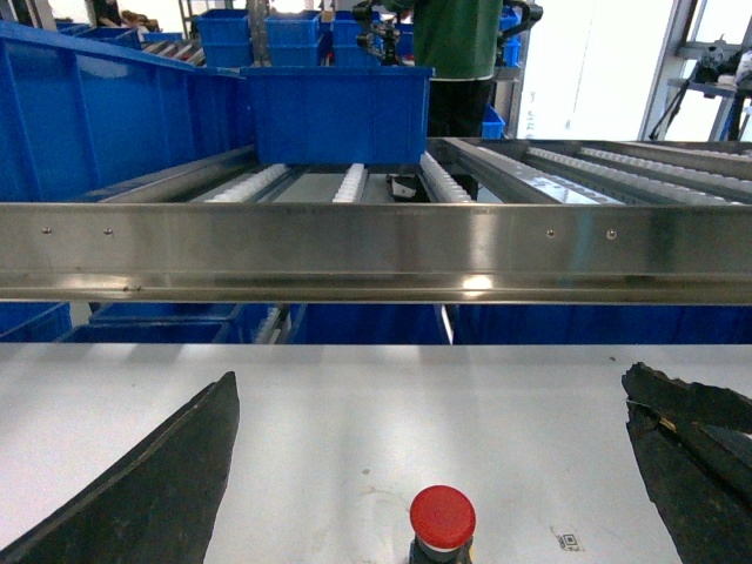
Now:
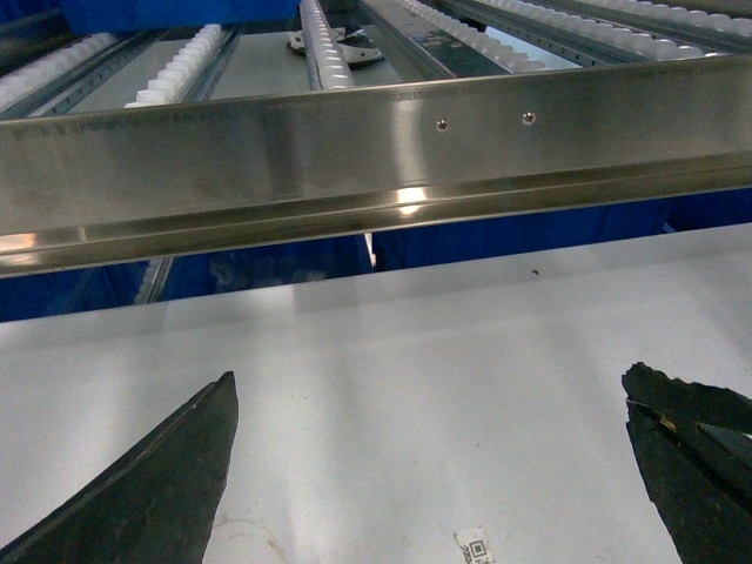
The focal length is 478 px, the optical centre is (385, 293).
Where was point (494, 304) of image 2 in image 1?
[578, 377]
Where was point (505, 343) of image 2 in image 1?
[588, 405]
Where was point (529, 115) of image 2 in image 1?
[612, 233]
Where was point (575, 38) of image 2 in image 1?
[643, 193]
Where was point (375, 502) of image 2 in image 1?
[487, 495]
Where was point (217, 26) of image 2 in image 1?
[362, 165]
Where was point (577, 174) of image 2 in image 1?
[648, 278]
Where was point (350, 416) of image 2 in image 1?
[465, 437]
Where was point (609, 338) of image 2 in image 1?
hidden
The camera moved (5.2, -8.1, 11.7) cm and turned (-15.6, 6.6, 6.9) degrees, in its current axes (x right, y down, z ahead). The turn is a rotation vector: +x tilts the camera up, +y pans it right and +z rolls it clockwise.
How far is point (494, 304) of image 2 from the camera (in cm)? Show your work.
In image 1: (578, 377)
Lens distortion: small
With the camera's turn undone = (578, 377) rotated by (15.6, -6.6, -6.9) degrees = (516, 226)
Shift in y = 226 - 304 = -78 px
Pixels from centre = 226 - 293 = -67 px
Depth = (focal length * move down - pixels from centre * move ahead) / shift = (478 * (-8.1) - (-67) * 11.7) / (-78) = (-3871.8 - (-783.9)) / (-78) = -3087.9 / (-78) = 39.6 cm
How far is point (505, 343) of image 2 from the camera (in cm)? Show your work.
In image 1: (588, 405)
Lens distortion: small
With the camera's turn undone = (588, 405) rotated by (15.6, -6.6, -6.9) degrees = (526, 251)
Shift in y = 251 - 343 = -92 px
Pixels from centre = 251 - 293 = -42 px
Depth = (focal length * move down - pixels from centre * move ahead) / shift = (478 * (-8.1) - (-42) * 11.7) / (-92) = (-3871.8 - (-491.4)) / (-92) = -3380.4 / (-92) = 36.7 cm
